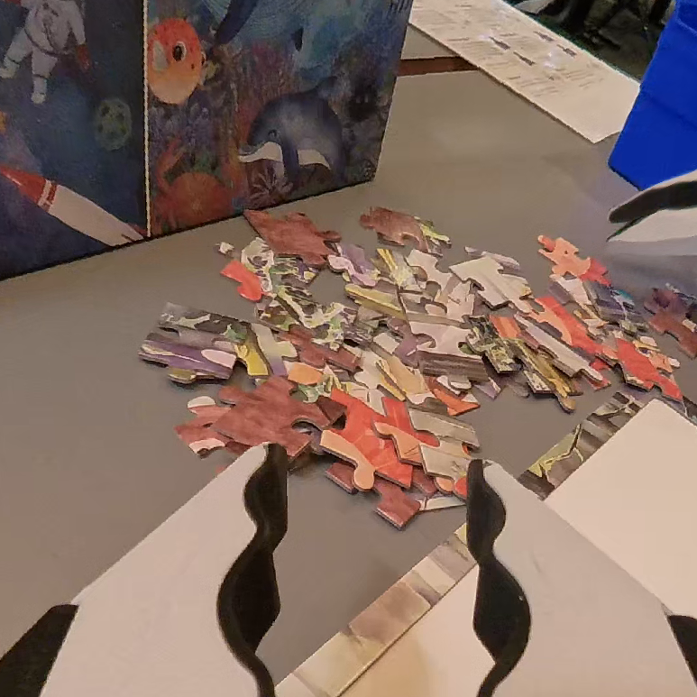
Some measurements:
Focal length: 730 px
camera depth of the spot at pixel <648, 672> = 8 centimetres.
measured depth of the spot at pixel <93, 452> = 22 centimetres.
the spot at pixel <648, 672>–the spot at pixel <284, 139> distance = 31 centimetres.
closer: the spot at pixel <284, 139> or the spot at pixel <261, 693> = The spot at pixel <261, 693>.
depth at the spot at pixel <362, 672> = 18 centimetres.
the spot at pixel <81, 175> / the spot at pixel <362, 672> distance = 19 centimetres.
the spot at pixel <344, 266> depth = 34 centimetres.
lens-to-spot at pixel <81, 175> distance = 28 centimetres.
